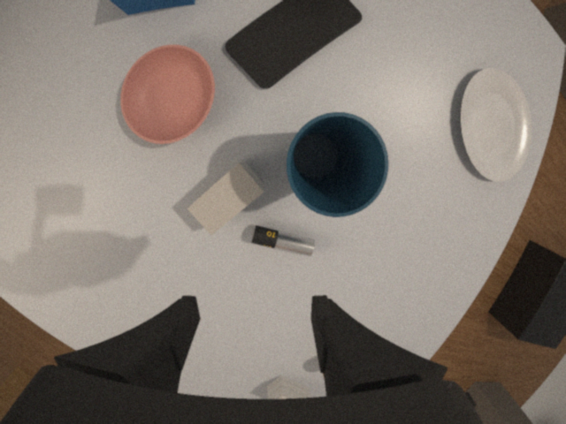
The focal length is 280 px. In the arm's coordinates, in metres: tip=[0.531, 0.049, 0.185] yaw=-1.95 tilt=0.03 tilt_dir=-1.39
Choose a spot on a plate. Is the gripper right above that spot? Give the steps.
Plate: at (495, 124)
Where the gripper would land: (262, 196)
Offset right in the picture: about 0.325 m
Offset up in the picture: about 0.100 m
Picture right, in the arm's axes = (cos(yaw), sin(yaw)) = (cos(-1.95), sin(-1.95)) = (-0.370, -0.929)
Picture up, in the arm's axes = (-sin(yaw), cos(yaw)) = (0.929, -0.370)
Move = offset right * picture right + offset up * picture up = 0.325 * (-0.370, -0.929) + 0.100 * (0.929, -0.370) = (-0.027, -0.339) m
Goal = tip + move = (0.531, 0.049) + (-0.027, -0.339) = (0.504, -0.290) m
Length of the move = sqrt((-0.027)^2 + (-0.339)^2) = 0.340 m
Lined up (within 0.02 m)? 0.340 >= 0.02, so no
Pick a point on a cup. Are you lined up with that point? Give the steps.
Cup: at (337, 164)
Where the gripper would land: (262, 196)
Offset right in the picture: about 0.082 m
Offset up in the picture: about 0.036 m
Picture right, in the arm's axes = (cos(yaw), sin(yaw)) = (cos(-1.95), sin(-1.95)) = (-0.370, -0.929)
Picture up, in the arm's axes = (-sin(yaw), cos(yaw)) = (0.929, -0.370)
Move = offset right * picture right + offset up * picture up = 0.082 * (-0.370, -0.929) + 0.036 * (0.929, -0.370) = (0.003, -0.089) m
Goal = tip + move = (0.531, 0.049) + (0.003, -0.089) = (0.534, -0.040) m
Length of the move = sqrt(0.003^2 + (-0.089)^2) = 0.089 m
Lined up (within 0.02 m)? 0.089 >= 0.02, so no
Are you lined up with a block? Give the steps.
Block: at (226, 198)
Where the gripper would land: (262, 196)
Offset right in the picture: about -0.034 m
Offset up in the picture: about 0.008 m
Picture right, in the arm's axes = (cos(yaw), sin(yaw)) = (cos(-1.95), sin(-1.95)) = (-0.370, -0.929)
Picture up, in the arm's axes = (-sin(yaw), cos(yaw)) = (0.929, -0.370)
Move = offset right * picture right + offset up * picture up = -0.034 * (-0.370, -0.929) + 0.008 * (0.929, -0.370) = (0.020, 0.029) m
Goal = tip + move = (0.531, 0.049) + (0.020, 0.029) = (0.551, 0.078) m
Length of the move = sqrt(0.020^2 + 0.029^2) = 0.035 m
Lined up (within 0.02 m)? 0.035 >= 0.02, so no
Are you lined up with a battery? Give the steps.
Battery: at (283, 241)
Where the gripper would land: (262, 196)
Offset right in the picture: about 0.022 m
Offset up in the picture: about -0.047 m
Picture right, in the arm's axes = (cos(yaw), sin(yaw)) = (cos(-1.95), sin(-1.95)) = (-0.370, -0.929)
Picture up, in the arm's axes = (-sin(yaw), cos(yaw)) = (0.929, -0.370)
Move = offset right * picture right + offset up * picture up = 0.022 * (-0.370, -0.929) + (-0.047) * (0.929, -0.370) = (-0.052, -0.003) m
Goal = tip + move = (0.531, 0.049) + (-0.052, -0.003) = (0.479, 0.046) m
Length of the move = sqrt((-0.052)^2 + (-0.003)^2) = 0.052 m
Lined up (within 0.02 m)? 0.052 >= 0.02, so no
